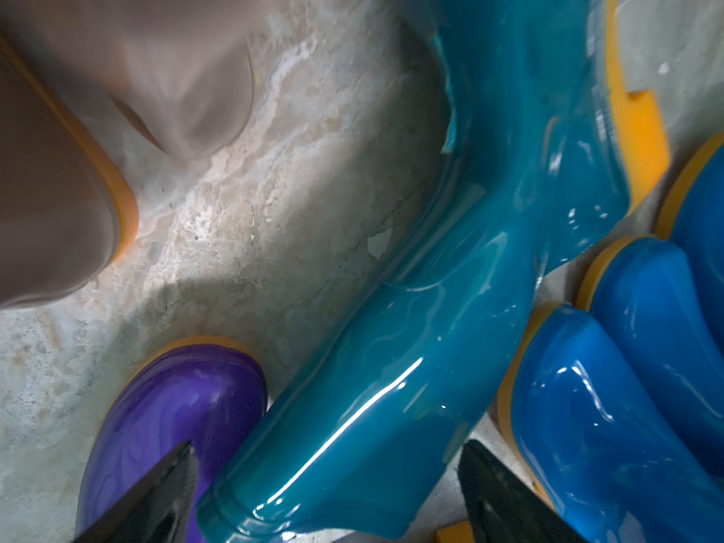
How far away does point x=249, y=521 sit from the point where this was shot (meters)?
0.119 m
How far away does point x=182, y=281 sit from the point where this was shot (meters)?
0.165 m
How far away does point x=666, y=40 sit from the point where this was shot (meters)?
0.253 m
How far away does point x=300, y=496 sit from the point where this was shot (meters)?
0.129 m
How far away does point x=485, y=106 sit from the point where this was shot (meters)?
0.128 m
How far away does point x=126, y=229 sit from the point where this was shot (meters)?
0.137 m
